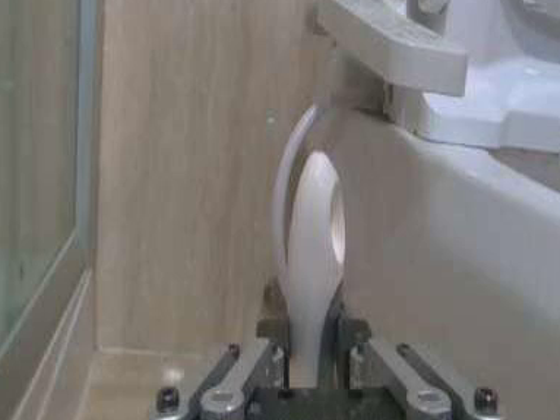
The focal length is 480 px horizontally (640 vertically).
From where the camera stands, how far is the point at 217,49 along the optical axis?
0.799m

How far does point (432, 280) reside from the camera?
0.446 meters

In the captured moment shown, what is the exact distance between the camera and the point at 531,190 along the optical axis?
0.365 metres

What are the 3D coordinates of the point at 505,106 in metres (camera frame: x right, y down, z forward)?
(0.244, -0.084, 0.505)

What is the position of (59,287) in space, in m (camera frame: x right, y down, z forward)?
(-0.318, 0.083, 0.693)

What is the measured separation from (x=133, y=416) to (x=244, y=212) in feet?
1.022

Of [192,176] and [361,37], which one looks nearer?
[361,37]

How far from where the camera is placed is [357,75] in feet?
2.066

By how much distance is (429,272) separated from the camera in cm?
45.0

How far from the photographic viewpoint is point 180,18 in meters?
0.777

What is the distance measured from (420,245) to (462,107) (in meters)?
0.122

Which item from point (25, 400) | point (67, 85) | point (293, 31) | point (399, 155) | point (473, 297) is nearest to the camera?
point (473, 297)

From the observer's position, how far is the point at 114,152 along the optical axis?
2.649 ft

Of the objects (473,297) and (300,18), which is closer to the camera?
(473,297)

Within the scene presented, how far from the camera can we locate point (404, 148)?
485mm

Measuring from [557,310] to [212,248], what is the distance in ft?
2.088

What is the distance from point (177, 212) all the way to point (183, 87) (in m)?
0.168
